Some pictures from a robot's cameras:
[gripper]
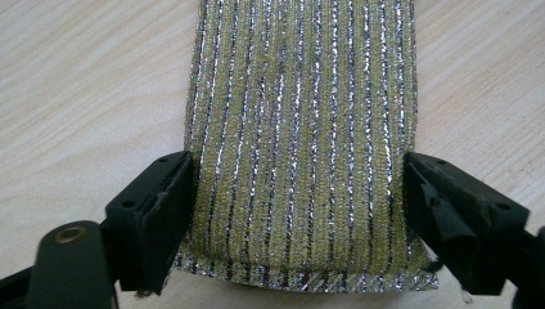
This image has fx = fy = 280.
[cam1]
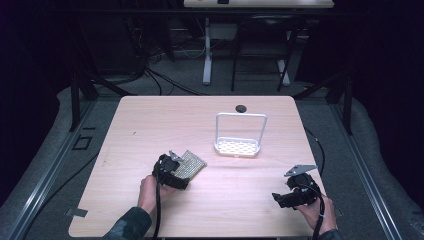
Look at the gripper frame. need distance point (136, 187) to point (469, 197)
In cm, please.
8.1

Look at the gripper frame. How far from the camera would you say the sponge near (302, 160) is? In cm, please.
9.1

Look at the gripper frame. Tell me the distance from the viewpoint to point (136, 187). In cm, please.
7.1

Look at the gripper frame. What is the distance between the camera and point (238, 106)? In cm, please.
9.7

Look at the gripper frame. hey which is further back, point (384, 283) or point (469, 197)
point (384, 283)

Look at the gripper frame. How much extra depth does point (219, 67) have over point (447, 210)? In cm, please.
3.2

